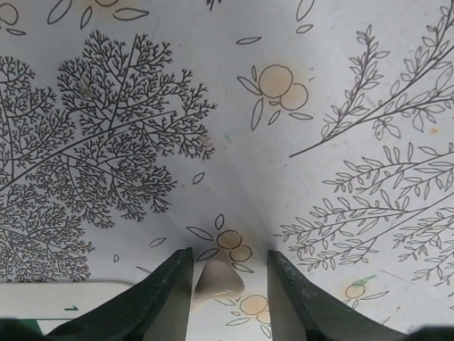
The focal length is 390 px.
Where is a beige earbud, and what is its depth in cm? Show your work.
Pixel: (219, 282)
Edges: (206, 261), (218, 296)
Size in the image = √((218 − 206)² + (296 − 261)²) = 37 px
Physical size ≈ 1.5 cm
Distance = focal length × physical size ÷ size in the image = 390 × 1.5 ÷ 37 = 15.8 cm
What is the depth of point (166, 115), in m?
0.12
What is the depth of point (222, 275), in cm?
15.3
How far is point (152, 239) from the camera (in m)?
0.15
